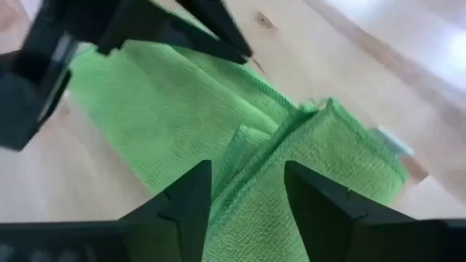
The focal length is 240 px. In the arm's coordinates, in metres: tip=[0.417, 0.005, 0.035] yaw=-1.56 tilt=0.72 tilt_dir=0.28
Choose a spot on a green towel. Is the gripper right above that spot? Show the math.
Green towel: at (182, 108)
Going straight down, the gripper lands at: (259, 176)
Offset right in the picture ~ -0.055 m
Offset up in the picture ~ 0.053 m
Picture right, in the arm's axes = (cos(yaw), sin(yaw)) = (cos(-1.56), sin(-1.56)) = (0.011, -1.000)
Picture up, in the arm's axes = (-sin(yaw), cos(yaw)) = (1.000, 0.011)
Move = offset right * picture right + offset up * picture up = -0.055 * (0.011, -1.000) + 0.053 * (1.000, 0.011) = (0.052, 0.056) m
Target = tip + move = (0.417, 0.005) + (0.052, 0.056) = (0.469, 0.061) m
Length of the move = sqrt(0.052**2 + 0.056**2) = 0.076 m
Lined up (within 0.02 m)? 0.076 >= 0.02, so no
